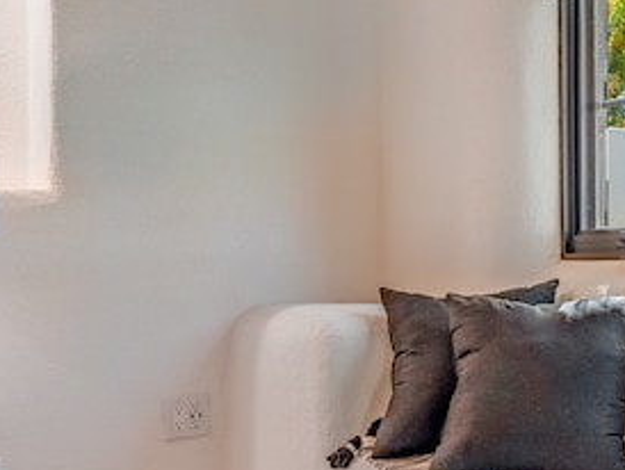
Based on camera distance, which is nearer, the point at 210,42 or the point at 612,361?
the point at 612,361

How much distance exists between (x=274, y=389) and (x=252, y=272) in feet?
1.36

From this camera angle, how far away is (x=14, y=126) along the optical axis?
256 centimetres

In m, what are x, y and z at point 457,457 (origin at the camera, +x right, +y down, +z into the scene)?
(0.28, 0.43, 1.80)

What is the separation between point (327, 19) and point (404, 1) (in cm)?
24

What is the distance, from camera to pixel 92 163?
246 cm

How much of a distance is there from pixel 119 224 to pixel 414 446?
0.97 meters

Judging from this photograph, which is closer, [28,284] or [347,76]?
[28,284]

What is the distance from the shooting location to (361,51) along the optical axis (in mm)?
2861

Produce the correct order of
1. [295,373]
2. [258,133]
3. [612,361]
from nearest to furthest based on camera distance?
[612,361] < [295,373] < [258,133]

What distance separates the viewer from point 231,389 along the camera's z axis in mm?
2576

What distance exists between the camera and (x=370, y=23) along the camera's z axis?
9.45 feet

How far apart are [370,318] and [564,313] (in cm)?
53

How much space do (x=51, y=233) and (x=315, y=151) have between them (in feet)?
2.53

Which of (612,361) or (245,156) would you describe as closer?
(612,361)

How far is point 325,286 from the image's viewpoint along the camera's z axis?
276cm

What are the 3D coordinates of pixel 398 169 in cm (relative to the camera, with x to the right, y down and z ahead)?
(26, -19, 281)

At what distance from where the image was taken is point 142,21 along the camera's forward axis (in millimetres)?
2535

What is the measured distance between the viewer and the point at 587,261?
2227 millimetres

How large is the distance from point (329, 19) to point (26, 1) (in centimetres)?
81

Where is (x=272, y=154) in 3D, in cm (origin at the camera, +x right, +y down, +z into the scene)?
(-11, -22, 269)

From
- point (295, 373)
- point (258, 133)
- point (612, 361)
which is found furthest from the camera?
point (258, 133)

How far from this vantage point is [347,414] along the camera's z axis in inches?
85.8
